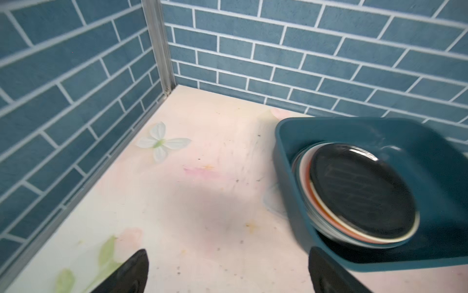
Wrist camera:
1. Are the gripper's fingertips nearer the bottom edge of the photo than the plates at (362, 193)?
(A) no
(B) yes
B
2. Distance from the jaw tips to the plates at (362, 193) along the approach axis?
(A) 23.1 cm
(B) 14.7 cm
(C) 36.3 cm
B
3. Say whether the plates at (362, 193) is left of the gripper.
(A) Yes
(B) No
B
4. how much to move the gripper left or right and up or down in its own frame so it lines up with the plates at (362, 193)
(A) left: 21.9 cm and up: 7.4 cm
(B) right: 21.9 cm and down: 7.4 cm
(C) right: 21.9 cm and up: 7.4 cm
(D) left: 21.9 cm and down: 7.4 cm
B
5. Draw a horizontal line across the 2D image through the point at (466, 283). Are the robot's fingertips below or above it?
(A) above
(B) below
A
